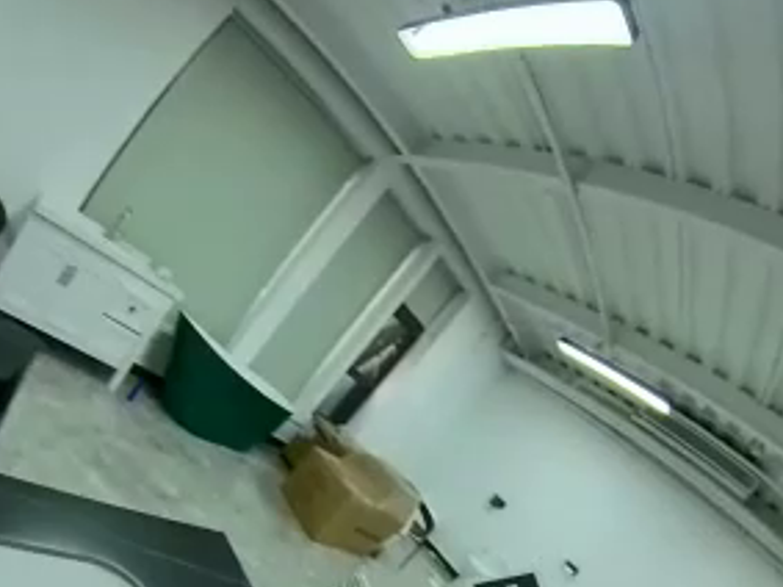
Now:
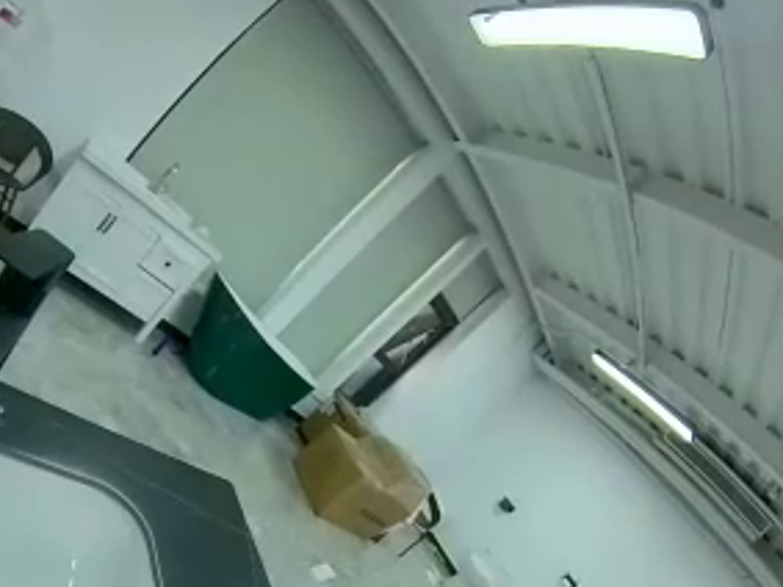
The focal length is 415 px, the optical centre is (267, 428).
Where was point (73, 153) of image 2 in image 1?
[25, 209]
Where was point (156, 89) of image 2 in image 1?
[102, 138]
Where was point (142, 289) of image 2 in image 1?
[110, 337]
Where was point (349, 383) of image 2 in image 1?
[326, 403]
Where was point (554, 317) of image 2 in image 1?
[516, 311]
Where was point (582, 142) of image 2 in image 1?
[521, 140]
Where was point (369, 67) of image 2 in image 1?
[307, 93]
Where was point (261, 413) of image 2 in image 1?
[243, 445]
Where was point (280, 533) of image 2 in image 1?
[278, 561]
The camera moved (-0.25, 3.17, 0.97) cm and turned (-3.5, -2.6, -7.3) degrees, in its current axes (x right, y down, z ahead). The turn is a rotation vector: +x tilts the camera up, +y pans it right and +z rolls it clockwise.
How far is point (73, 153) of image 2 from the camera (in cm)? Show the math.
Same point in image 1: (25, 209)
Lens distortion: too large to triangulate
Estimated depth ~ 226.0 cm
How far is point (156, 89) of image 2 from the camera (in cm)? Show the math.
Same point in image 1: (102, 138)
Lens distortion: too large to triangulate
Estimated depth ~ 219.4 cm
